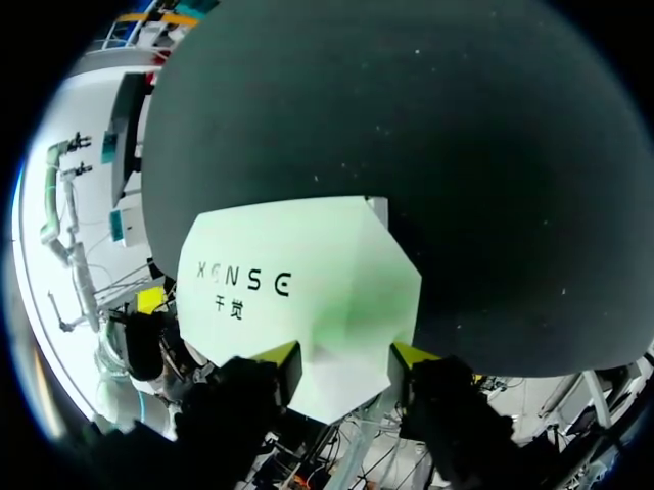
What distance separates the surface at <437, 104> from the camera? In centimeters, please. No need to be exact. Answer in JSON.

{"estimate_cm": 11}

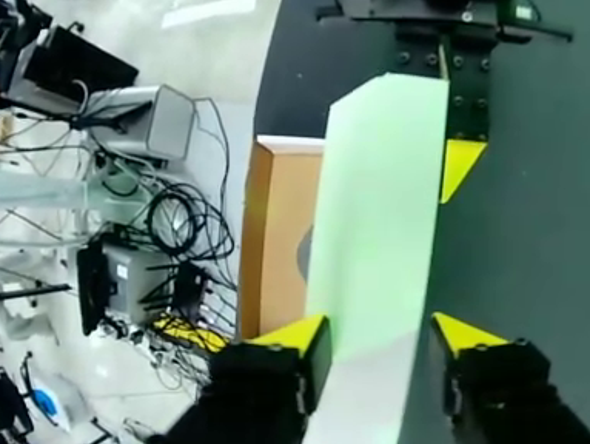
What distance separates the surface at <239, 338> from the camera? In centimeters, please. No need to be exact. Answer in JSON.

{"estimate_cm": 30}

